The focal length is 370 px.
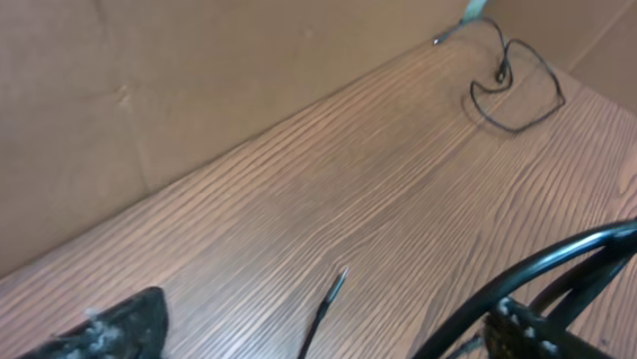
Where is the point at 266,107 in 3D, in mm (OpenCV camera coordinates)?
(-57, -79, 407)

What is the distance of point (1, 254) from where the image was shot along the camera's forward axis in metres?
0.273

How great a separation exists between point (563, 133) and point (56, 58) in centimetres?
64.2

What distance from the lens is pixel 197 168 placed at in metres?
0.383

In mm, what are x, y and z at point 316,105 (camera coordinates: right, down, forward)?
(-3, -96, 480)

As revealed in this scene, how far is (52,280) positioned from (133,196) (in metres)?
0.088

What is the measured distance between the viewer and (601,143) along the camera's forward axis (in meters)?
0.569

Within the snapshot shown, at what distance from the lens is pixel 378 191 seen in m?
0.413

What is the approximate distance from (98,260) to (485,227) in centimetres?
38.8

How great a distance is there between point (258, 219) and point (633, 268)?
0.445 meters

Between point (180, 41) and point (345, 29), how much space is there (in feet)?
0.707

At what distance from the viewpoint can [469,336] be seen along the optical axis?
1.083 feet

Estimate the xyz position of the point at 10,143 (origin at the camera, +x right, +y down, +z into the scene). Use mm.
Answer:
(-186, -22, 227)

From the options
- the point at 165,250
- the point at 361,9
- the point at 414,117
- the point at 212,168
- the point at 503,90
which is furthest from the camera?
the point at 503,90

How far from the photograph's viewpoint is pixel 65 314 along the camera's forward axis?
27.8 centimetres

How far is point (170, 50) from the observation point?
268mm

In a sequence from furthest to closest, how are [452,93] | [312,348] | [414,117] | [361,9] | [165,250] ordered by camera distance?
[452,93], [414,117], [361,9], [165,250], [312,348]

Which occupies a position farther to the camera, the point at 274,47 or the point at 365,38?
the point at 365,38

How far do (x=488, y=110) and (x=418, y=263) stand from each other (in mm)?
318

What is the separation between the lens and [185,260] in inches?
12.65

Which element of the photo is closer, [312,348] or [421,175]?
[312,348]

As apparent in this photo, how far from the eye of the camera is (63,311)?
279 mm

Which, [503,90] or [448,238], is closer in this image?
[448,238]
